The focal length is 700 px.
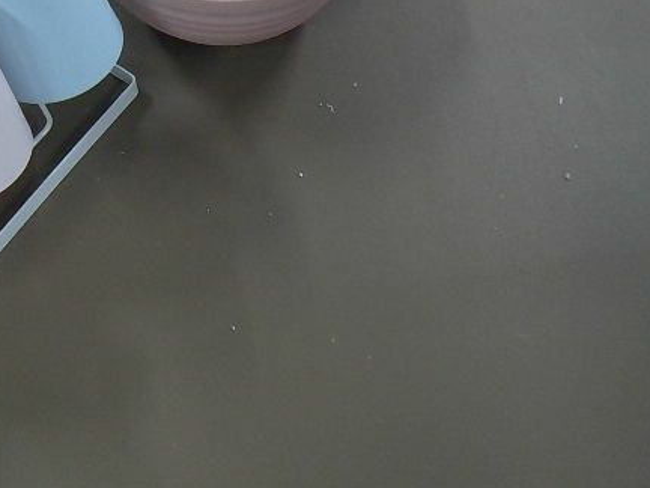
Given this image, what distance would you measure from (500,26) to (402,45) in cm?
7.7

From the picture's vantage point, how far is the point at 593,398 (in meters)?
0.427

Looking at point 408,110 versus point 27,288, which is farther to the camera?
point 408,110

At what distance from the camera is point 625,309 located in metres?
0.451

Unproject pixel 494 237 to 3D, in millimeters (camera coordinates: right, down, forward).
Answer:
(109, -4, 458)

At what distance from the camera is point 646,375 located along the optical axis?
43.7 cm

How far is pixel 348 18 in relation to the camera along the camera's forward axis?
1.662 ft

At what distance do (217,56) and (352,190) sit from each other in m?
0.133

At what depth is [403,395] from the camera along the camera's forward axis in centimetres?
41.2

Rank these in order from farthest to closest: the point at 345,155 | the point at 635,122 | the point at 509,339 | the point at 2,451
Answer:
1. the point at 635,122
2. the point at 345,155
3. the point at 509,339
4. the point at 2,451

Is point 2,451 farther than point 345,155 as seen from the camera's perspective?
No

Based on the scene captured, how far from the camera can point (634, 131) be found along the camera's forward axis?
502mm

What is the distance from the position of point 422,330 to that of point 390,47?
20.6cm

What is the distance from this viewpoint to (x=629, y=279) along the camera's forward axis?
0.460 metres

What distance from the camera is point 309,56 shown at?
0.491 metres

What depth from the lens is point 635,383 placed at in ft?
1.424

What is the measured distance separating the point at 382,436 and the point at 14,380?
21.1 cm

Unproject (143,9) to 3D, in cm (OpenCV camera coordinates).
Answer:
(-10.5, -13.6, 40.7)

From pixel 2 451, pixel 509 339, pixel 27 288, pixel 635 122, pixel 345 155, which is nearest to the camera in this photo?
pixel 2 451

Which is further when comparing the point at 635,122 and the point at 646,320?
the point at 635,122

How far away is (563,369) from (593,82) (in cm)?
21.5

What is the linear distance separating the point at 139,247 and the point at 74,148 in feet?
0.242

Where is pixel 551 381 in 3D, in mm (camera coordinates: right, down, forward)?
(137, 84, 427)
